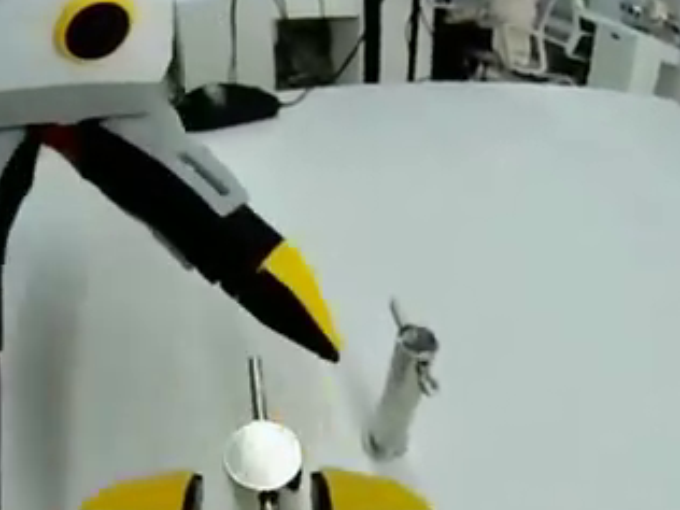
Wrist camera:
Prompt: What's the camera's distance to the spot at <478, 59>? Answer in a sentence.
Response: The depth is 216.4 cm.

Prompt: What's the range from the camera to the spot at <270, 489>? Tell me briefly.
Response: Looks like 9.7 cm.

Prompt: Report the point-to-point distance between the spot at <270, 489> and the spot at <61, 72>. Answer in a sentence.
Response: It's about 13.9 cm.

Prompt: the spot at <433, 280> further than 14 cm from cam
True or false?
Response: true

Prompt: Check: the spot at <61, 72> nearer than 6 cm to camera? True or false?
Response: false

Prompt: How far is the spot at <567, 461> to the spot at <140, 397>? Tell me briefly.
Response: About 19.1 cm apart.

